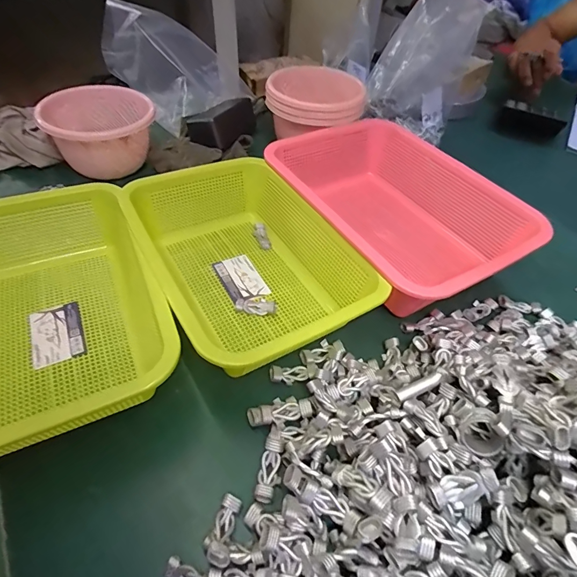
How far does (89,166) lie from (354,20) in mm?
553

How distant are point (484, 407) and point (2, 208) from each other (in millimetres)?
470

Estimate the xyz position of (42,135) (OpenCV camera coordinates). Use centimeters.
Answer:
(-33.9, -21.2, 52.1)

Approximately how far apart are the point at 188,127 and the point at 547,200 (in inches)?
22.70

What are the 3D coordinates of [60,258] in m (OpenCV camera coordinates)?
(-0.257, -0.034, 0.434)

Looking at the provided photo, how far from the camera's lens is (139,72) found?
2.140 feet

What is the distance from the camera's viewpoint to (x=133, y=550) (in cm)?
29.7

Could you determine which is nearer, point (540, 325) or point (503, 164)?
point (540, 325)

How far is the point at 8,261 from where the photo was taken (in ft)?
1.356

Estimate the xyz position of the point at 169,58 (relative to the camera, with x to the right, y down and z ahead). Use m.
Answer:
(-0.214, -0.413, 0.673)

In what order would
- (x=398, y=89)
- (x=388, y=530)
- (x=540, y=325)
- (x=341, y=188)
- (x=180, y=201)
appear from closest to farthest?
(x=388, y=530), (x=540, y=325), (x=180, y=201), (x=341, y=188), (x=398, y=89)

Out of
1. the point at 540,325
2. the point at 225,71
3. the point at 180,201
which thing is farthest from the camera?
the point at 225,71

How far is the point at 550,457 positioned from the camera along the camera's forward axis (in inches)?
9.81

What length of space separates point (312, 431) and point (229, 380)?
0.089m

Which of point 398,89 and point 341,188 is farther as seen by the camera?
point 398,89

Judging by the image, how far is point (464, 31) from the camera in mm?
574

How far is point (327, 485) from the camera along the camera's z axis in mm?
282

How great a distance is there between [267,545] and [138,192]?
35.0cm

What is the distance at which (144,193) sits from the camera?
428 millimetres

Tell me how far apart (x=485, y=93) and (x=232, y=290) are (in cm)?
69.2

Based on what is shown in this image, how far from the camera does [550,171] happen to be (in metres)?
0.656

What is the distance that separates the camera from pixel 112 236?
0.445 meters
